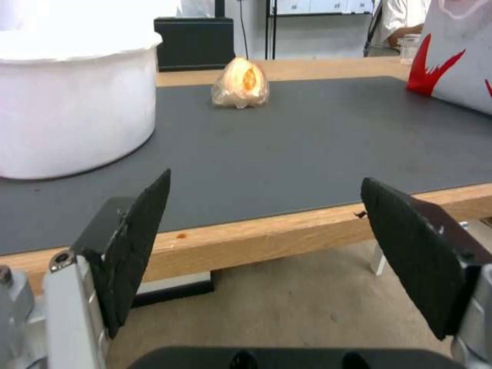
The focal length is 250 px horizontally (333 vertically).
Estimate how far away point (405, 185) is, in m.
0.271
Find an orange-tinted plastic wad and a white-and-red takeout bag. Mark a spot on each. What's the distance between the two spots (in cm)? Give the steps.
Orange-tinted plastic wad: pixel (241, 83), depth ≈ 42.2 cm
White-and-red takeout bag: pixel (456, 67), depth ≈ 42.5 cm
Offset in the image plane ≈ 37.3 cm
Depth offset = 42.5 - 42.2 = 0.3 cm
Distance = sqrt(offset in the image plane^2 + depth offset^2) = sqrt(37.3^2 + 0.3^2) = 37.3 cm
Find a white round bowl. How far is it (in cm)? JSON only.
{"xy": [72, 103], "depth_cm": 24.2}
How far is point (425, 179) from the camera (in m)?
0.280
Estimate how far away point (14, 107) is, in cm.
23.0
